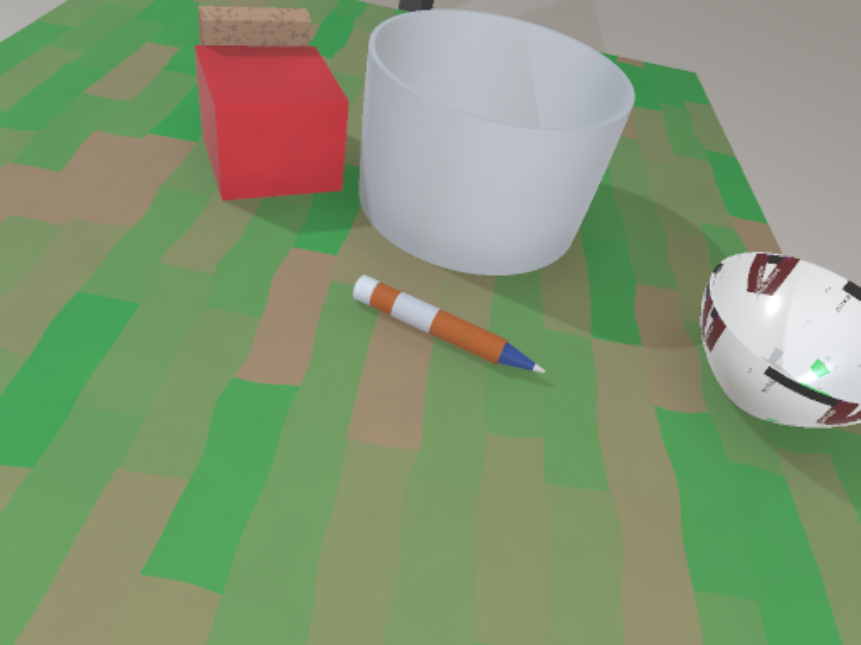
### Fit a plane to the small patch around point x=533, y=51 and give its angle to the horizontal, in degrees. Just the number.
89

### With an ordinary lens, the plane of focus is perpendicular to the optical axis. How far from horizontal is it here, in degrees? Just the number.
46

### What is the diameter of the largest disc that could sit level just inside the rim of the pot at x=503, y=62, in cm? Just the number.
18.0

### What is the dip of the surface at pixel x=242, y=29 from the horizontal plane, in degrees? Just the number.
74

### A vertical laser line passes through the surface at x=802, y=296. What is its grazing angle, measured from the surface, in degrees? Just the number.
22

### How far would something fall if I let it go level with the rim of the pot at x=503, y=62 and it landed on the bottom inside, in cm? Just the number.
11.4

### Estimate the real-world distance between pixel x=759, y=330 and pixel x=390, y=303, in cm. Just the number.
25.6

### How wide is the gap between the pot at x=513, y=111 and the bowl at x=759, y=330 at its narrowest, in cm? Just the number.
9.9

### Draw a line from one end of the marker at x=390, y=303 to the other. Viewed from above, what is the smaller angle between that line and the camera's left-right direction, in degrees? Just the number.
26

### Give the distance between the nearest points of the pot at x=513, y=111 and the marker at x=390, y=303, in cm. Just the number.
5.2

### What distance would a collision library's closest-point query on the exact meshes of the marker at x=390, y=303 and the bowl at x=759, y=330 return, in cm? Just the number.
9.9

